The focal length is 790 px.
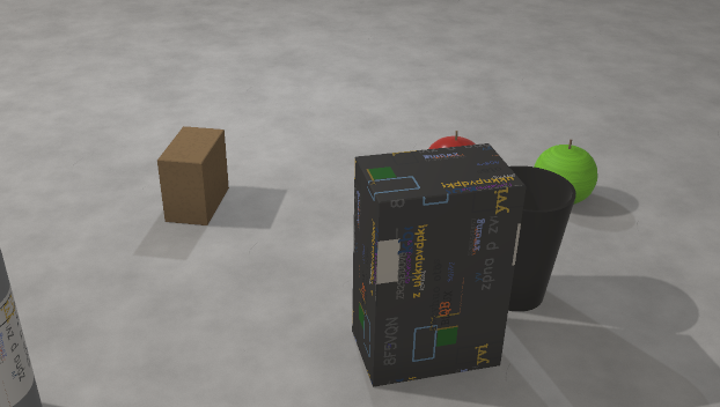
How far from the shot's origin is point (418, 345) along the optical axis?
1.867 feet

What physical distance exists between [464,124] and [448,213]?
47.2cm

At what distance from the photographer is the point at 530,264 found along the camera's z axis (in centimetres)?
62.7

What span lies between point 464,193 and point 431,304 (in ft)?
0.292

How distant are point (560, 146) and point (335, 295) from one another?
0.288m

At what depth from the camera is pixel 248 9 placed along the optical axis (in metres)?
1.347

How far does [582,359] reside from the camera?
0.610 metres

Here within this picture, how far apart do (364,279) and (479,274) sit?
82 millimetres

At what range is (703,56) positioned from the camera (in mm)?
1194

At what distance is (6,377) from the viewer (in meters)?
0.493

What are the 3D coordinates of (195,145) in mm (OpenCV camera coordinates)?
(-157, -56, 760)

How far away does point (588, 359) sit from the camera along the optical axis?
0.610 m

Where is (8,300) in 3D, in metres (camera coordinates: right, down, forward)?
(-0.214, 0.059, 0.484)

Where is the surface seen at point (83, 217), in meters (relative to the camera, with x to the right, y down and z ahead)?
(-0.268, 0.014, 0.773)

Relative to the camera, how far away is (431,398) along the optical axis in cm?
57.2

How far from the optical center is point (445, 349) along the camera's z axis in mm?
578
